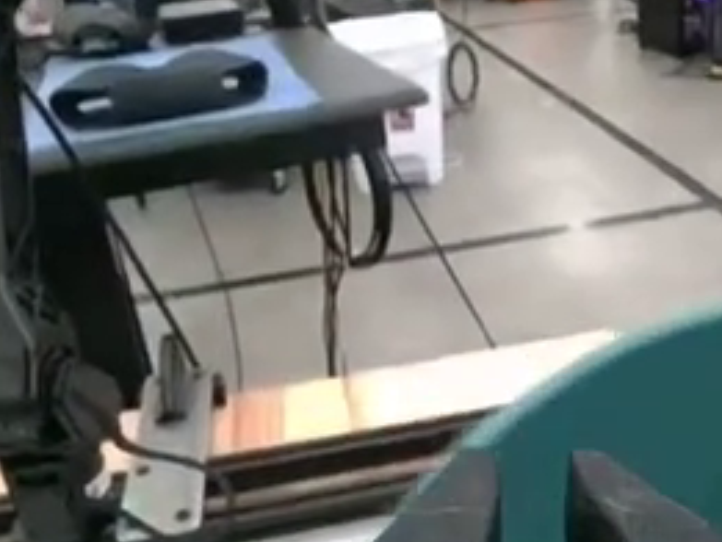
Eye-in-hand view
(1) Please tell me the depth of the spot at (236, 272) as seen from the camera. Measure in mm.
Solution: 2664 mm, roughly.
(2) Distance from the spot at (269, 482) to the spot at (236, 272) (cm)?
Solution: Close to 209.4 cm.
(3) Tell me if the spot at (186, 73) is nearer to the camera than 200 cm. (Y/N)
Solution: Y.
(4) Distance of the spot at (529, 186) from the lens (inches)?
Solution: The spot at (529, 186) sits about 120.0 in away.
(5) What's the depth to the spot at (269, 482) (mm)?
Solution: About 595 mm from the camera.
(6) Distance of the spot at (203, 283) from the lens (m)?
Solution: That's 2.634 m.
